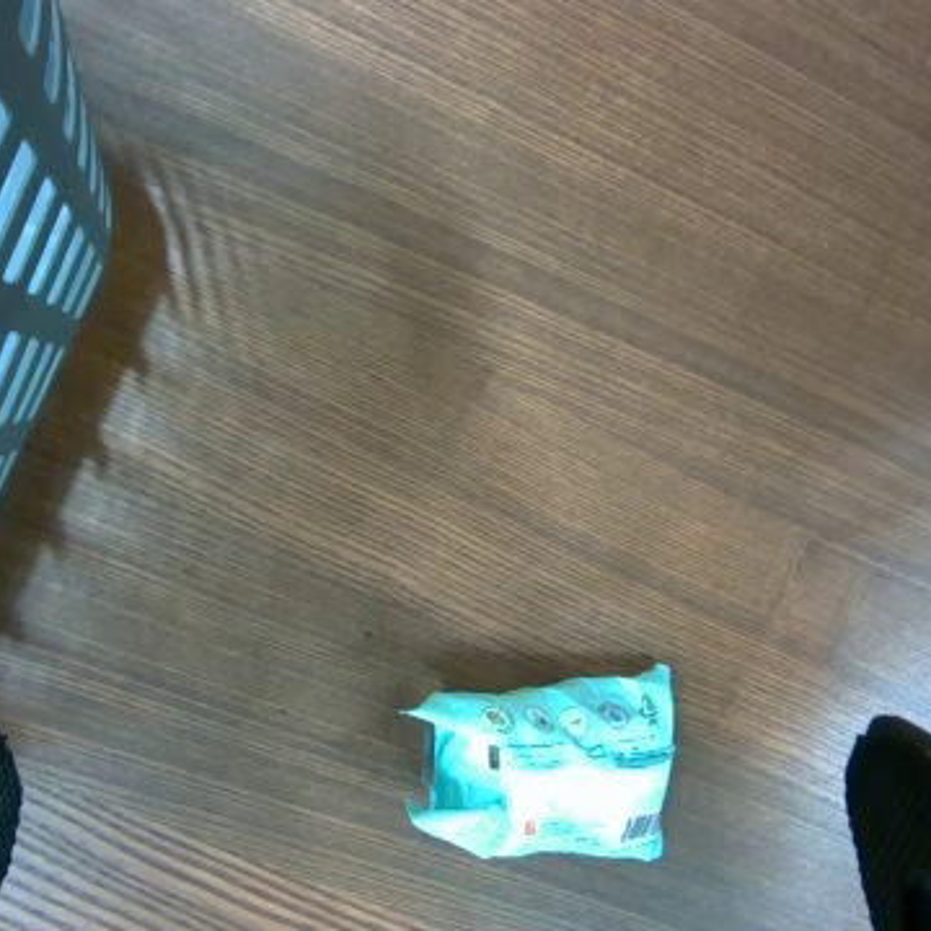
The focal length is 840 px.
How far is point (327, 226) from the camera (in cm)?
33.0
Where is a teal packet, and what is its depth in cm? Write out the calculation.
Position in the image: (552, 753)
Endpoints: (426, 768), (669, 762)
Apparent size = sqrt((669 - 426)^2 + (768 - 762)^2) = 243 px
True size: about 9.6 cm
Distance = focal length * true size / apparent size = 840 * 9.6 / 243 = 33.2 cm
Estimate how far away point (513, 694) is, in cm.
33.3
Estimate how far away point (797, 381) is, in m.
0.37
